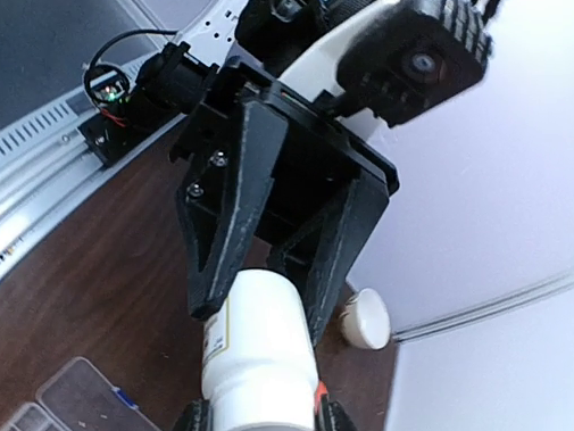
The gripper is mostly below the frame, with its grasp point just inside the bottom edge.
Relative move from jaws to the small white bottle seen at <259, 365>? 0.1 cm to the left, 1.4 cm up and 0.6 cm forward, gripper frame.
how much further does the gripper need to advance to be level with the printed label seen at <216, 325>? About 2.5 cm along the axis.
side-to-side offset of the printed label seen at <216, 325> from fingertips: Roughly 1.4 cm to the left.
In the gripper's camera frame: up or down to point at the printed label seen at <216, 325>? Nudge it up.
